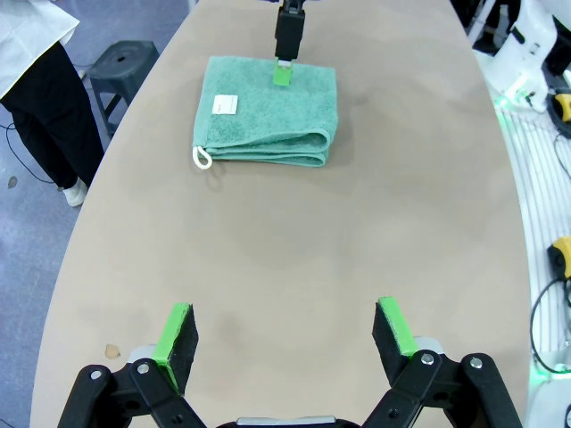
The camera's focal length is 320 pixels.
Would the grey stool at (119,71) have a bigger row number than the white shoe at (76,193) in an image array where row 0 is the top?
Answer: no
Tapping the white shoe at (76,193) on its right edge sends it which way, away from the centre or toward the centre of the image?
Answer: away from the centre
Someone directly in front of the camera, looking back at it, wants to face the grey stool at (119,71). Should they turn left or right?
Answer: right
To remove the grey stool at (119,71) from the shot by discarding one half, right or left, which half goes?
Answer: left
